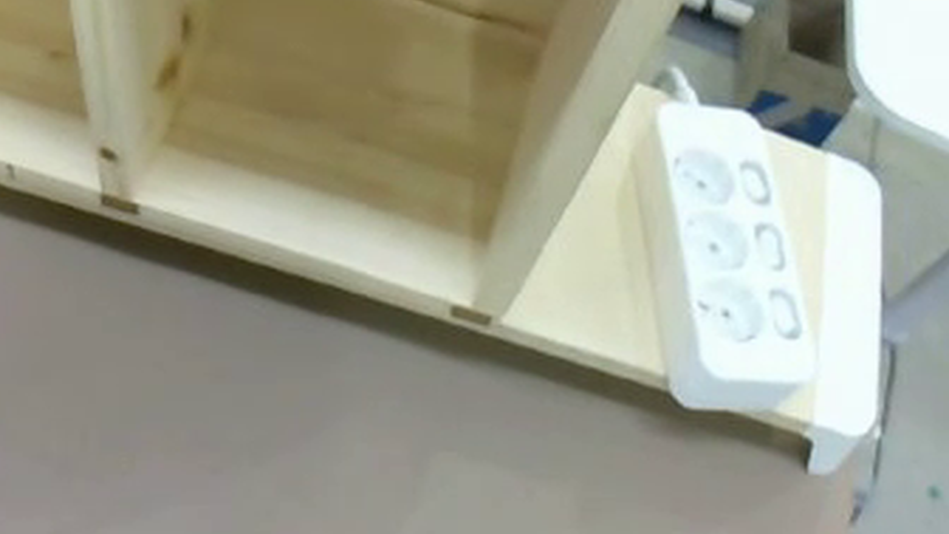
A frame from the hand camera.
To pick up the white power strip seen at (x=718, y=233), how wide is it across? about 8.0 centimeters
